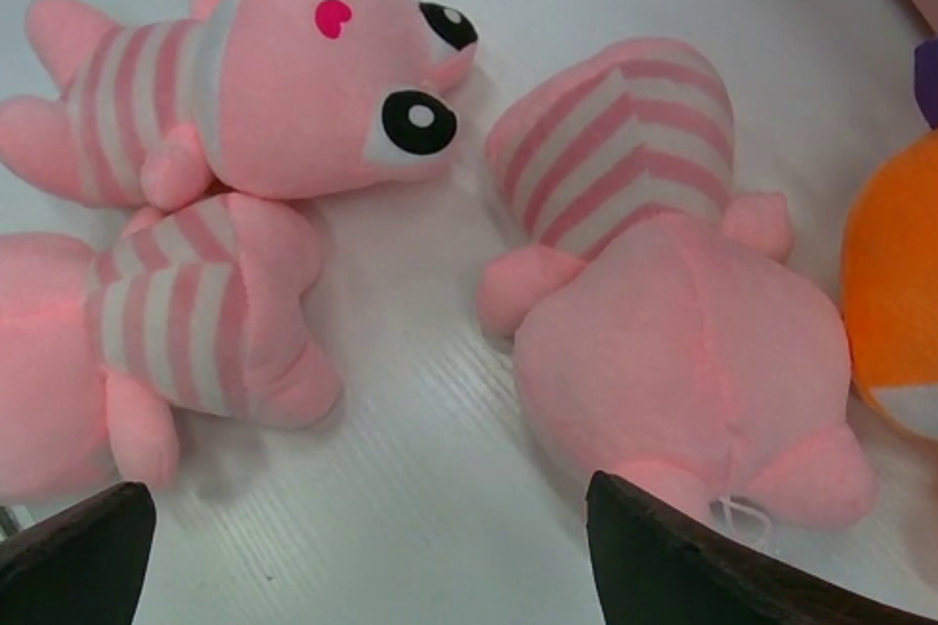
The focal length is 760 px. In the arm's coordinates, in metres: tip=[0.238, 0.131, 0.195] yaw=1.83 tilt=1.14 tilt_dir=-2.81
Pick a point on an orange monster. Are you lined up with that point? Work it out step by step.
Orange monster: at (921, 237)
Going straight down, the gripper lands at: (451, 549)
Offset right in the picture ≈ 0.156 m
Offset up in the picture ≈ 0.087 m
Picture right, in the arm's axes = (cos(yaw), sin(yaw)) = (cos(1.83), sin(1.83)) = (-0.256, 0.967)
Picture up, in the arm's axes = (-sin(yaw), cos(yaw)) = (-0.967, -0.256)
Move = offset right × picture right + offset up × picture up = 0.156 × (-0.256, 0.967) + 0.087 × (-0.967, -0.256) = (-0.124, 0.129) m
Goal = tip + move = (0.238, 0.131) + (-0.124, 0.129) = (0.114, 0.260) m
Length of the move = √((-0.124)² + 0.129²) = 0.179 m
Lined up (within 0.02 m)? 0.179 ≥ 0.02, so no
